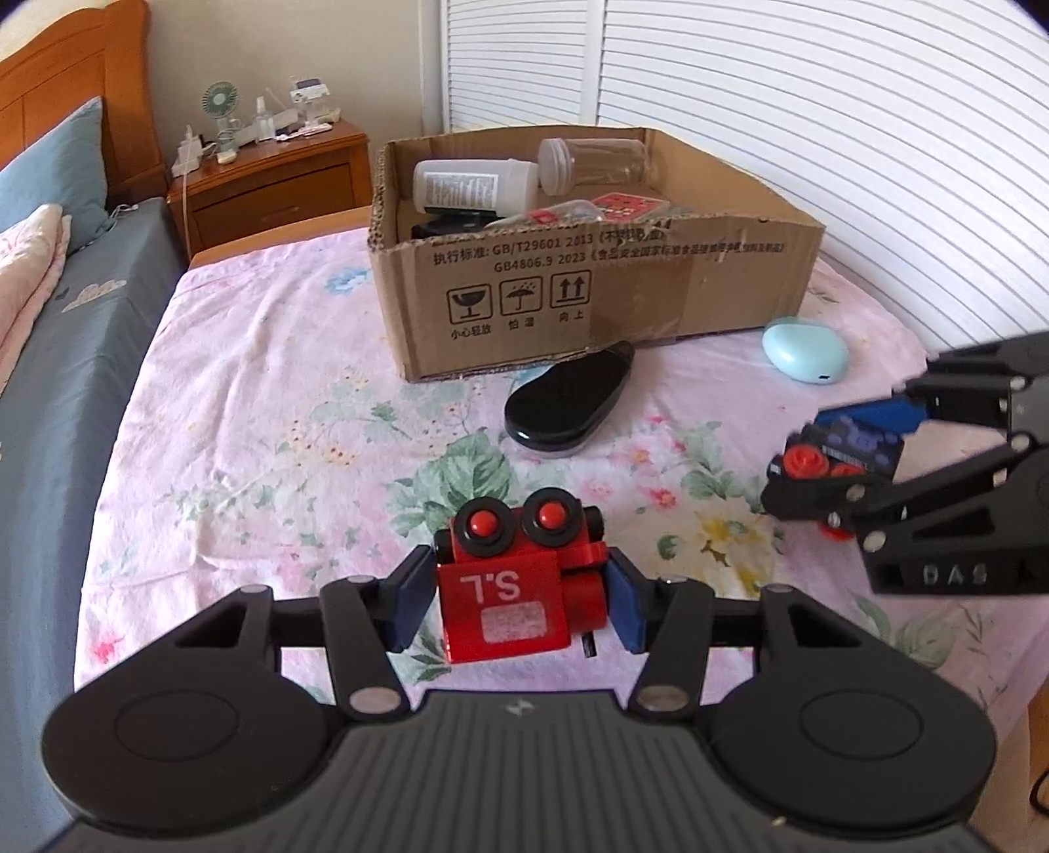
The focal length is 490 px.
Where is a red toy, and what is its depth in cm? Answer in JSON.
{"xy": [518, 579], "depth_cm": 12.8}
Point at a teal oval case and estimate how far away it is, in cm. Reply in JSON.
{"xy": [799, 348], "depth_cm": 24.0}
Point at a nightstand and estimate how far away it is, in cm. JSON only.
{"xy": [275, 185], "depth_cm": 86.4}
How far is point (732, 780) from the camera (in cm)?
4.4
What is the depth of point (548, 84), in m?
0.785
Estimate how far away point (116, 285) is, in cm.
53.9
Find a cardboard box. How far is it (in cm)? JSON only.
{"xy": [467, 303], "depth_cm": 21.3}
